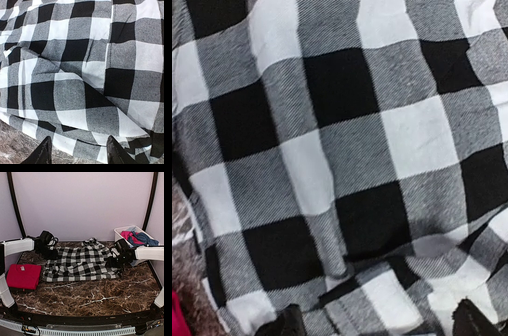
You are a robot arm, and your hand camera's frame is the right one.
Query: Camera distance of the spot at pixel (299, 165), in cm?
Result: 16.4 centimeters
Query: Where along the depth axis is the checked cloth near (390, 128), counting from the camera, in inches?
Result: 6.8 inches
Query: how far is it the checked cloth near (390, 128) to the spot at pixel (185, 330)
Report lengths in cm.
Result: 17.7 centimeters
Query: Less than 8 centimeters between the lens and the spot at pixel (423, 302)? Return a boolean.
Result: false
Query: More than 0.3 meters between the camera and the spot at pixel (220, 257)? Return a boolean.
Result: false
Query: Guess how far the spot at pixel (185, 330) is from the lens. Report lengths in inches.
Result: 6.6 inches
